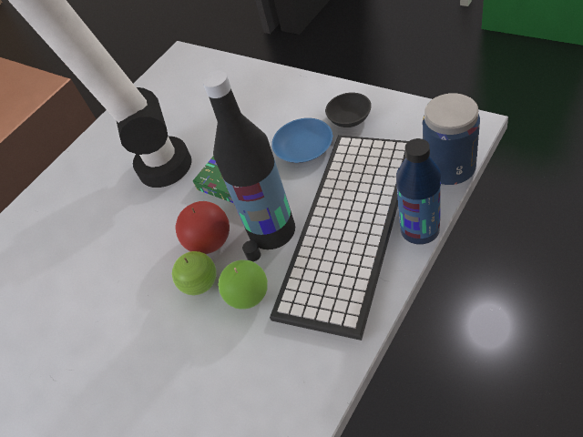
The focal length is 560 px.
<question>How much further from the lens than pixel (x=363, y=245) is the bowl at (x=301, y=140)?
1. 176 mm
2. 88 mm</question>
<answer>1</answer>
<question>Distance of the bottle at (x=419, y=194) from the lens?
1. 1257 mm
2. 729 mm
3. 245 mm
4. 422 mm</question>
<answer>2</answer>
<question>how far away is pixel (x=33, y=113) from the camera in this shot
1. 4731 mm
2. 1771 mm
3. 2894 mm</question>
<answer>2</answer>
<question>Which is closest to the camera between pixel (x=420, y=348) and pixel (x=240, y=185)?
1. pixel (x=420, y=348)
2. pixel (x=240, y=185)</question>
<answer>2</answer>
